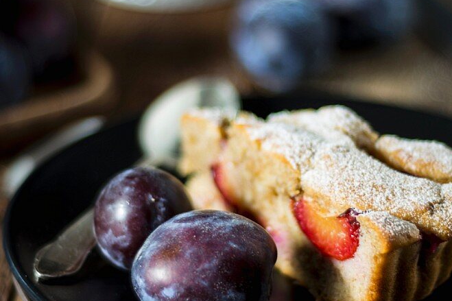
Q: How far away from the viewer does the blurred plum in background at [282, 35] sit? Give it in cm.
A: 61.2 centimetres
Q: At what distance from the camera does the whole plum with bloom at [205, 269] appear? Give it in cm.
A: 38.4 centimetres
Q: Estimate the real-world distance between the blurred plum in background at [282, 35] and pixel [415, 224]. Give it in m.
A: 0.225 metres
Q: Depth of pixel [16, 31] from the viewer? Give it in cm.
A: 58.8 centimetres
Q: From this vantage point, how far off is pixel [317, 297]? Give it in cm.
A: 41.4 centimetres
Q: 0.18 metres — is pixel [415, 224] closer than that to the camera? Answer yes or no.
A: No
